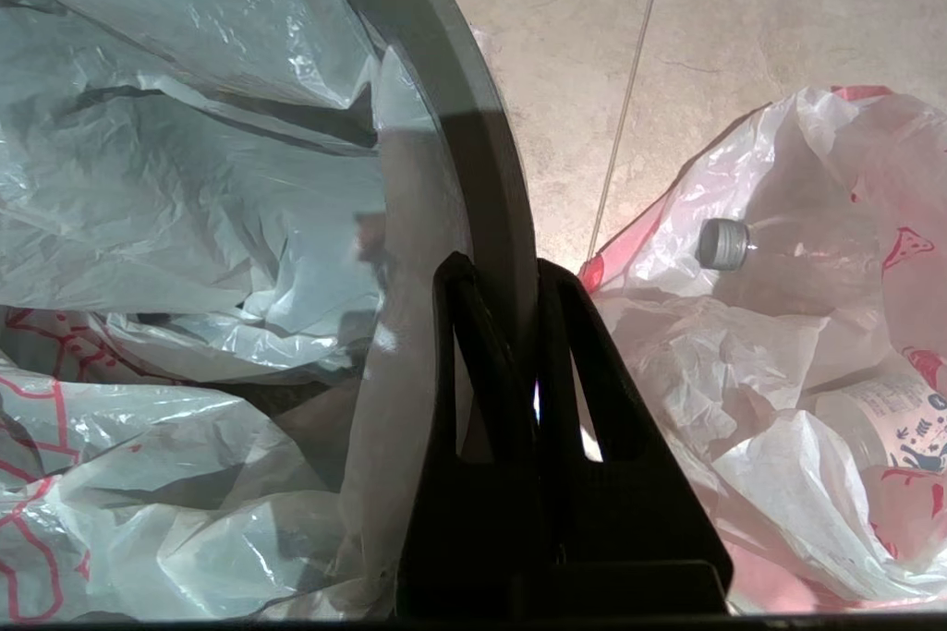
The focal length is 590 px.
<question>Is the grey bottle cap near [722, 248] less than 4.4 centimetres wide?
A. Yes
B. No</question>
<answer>A</answer>
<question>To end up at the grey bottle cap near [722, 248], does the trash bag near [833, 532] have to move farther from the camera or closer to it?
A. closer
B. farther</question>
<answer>B</answer>
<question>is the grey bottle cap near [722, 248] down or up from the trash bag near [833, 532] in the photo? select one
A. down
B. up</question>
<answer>B</answer>
